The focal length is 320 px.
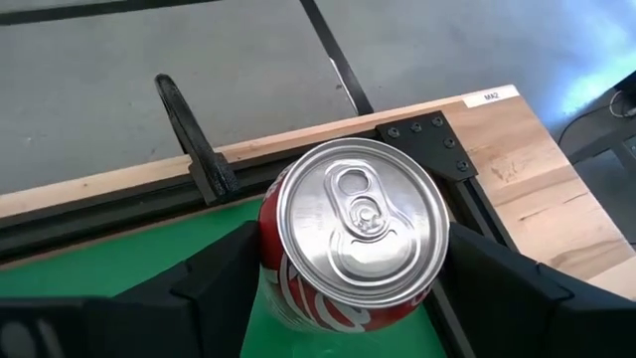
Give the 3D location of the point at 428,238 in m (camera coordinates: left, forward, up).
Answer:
(-0.031, 0.094, -0.017)

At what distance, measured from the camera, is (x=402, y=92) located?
1114 millimetres

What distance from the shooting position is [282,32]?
1252mm

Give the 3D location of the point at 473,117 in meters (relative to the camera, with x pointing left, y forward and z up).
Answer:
(-0.110, 0.233, 0.046)

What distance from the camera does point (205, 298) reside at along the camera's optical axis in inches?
2.52

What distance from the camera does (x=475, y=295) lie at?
8.4 cm

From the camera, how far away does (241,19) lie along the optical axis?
4.115 ft

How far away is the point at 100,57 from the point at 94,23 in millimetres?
172

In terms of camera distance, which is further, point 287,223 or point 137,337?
point 287,223

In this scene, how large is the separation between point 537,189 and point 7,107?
1375mm

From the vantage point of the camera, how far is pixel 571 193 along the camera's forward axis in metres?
0.217

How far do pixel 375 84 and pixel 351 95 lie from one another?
0.301ft

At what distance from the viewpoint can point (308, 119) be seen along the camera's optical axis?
1.099 m

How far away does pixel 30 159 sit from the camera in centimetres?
92.3

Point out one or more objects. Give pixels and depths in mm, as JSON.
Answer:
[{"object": "upright red aluminium cola can", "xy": [353, 234], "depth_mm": 94}]

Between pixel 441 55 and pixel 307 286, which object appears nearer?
pixel 307 286

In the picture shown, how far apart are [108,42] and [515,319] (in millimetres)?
1439

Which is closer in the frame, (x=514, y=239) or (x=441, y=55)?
(x=514, y=239)
